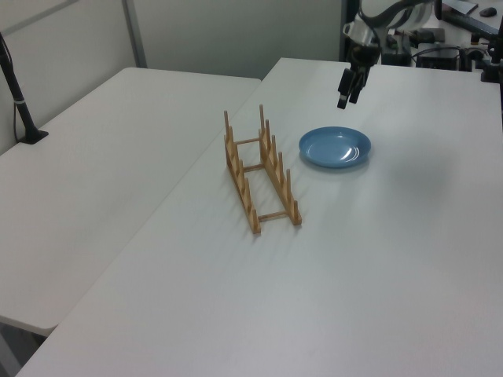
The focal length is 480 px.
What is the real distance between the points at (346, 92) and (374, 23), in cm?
20.0
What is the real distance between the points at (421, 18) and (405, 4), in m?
0.116
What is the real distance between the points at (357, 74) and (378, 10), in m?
0.212
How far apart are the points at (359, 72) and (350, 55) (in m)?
0.051
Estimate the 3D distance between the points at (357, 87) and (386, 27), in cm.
25.6
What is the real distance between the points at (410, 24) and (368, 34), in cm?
11.2
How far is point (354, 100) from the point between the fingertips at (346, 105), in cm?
4.5
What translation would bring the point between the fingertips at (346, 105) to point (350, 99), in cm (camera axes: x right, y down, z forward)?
1.8, -2.3, 3.4
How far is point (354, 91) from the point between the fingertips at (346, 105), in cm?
5.4
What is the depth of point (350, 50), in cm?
122.5
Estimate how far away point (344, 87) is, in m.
1.241
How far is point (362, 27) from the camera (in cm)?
117.5
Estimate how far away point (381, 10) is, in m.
1.032
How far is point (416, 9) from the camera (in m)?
1.069
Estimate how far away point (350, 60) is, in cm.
122.6
